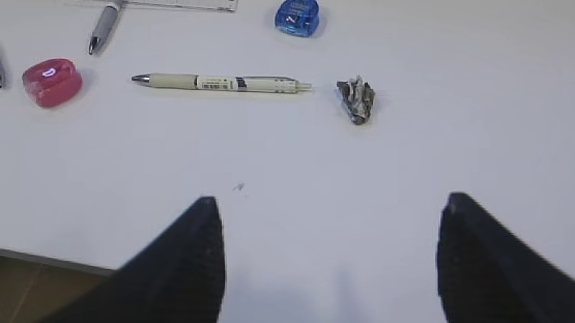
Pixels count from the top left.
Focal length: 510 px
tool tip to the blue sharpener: 0.351 m
